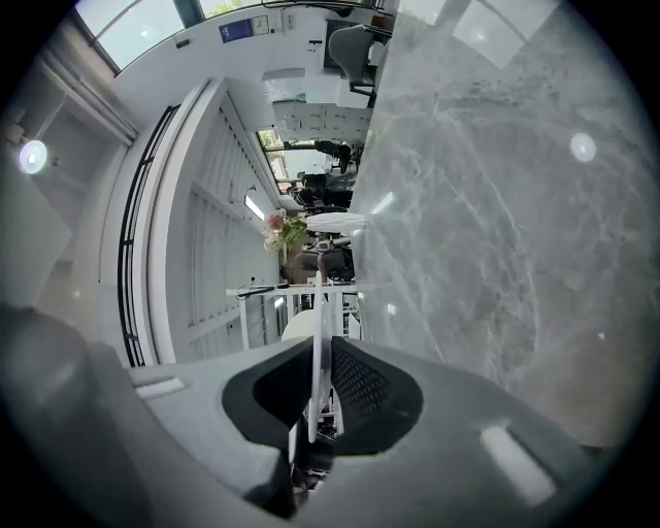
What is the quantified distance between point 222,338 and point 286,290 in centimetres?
214.5

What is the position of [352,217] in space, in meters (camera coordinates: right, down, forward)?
(0.089, -0.160, 0.540)

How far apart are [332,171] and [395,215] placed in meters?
3.964

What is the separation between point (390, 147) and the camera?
31.2cm

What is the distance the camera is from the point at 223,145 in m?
2.248

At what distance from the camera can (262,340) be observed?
1.659 metres

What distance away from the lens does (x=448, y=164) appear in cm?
16.8

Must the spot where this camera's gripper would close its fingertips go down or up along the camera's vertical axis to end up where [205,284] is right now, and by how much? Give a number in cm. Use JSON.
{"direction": "down", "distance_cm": 29.4}

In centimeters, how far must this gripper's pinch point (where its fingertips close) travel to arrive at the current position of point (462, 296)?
19.9

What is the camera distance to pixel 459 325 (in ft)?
0.557

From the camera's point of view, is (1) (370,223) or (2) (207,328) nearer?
(1) (370,223)

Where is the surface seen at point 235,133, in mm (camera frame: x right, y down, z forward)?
(-2013, -2824, 2556)

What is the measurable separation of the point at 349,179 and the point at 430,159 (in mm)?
4098

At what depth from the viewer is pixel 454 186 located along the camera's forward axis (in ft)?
0.548

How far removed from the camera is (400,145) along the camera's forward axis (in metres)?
0.270

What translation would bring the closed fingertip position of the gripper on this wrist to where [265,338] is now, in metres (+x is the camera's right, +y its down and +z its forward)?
(-0.776, 0.926, 1.683)

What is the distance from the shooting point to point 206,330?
1.792 meters

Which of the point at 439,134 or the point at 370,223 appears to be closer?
the point at 439,134

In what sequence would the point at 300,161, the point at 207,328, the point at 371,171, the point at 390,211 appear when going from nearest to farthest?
1. the point at 390,211
2. the point at 371,171
3. the point at 207,328
4. the point at 300,161

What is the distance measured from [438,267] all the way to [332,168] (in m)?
4.133

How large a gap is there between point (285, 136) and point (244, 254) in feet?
9.017

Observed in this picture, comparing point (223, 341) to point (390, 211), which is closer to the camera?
point (390, 211)

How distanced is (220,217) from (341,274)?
2.483m

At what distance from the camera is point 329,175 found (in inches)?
143.36

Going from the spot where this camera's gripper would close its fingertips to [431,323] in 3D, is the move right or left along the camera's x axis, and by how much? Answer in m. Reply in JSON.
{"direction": "right", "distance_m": 0.187}

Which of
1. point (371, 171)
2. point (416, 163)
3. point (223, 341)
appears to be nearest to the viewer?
point (416, 163)

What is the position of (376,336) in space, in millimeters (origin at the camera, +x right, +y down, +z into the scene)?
(167, 253, 482)
